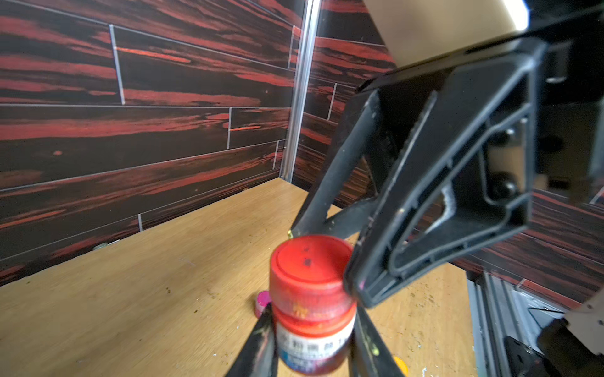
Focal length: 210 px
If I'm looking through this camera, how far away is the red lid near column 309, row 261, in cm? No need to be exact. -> Around 7 centimeters
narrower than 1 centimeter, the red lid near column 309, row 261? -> No
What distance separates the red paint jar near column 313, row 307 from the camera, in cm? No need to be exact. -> Around 6 centimeters
